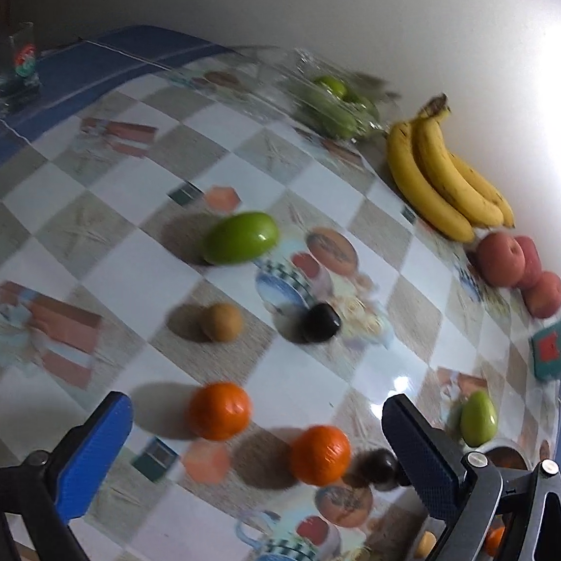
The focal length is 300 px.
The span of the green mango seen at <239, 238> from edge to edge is 33 millimeters.
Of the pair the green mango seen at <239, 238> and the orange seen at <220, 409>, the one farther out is the green mango.
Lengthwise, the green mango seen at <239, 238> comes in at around 56 millimeters.
